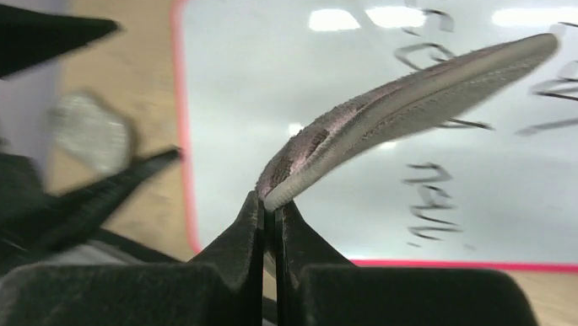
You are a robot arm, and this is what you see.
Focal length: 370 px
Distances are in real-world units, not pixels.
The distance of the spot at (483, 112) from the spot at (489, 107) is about 0.5cm.
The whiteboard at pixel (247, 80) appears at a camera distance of 37.0cm.
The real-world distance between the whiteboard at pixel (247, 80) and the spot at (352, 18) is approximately 11.7cm.
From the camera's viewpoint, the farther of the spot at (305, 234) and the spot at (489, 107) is the spot at (489, 107).
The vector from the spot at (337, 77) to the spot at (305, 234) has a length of 25.1cm.
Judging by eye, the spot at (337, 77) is 32.8cm from the camera.
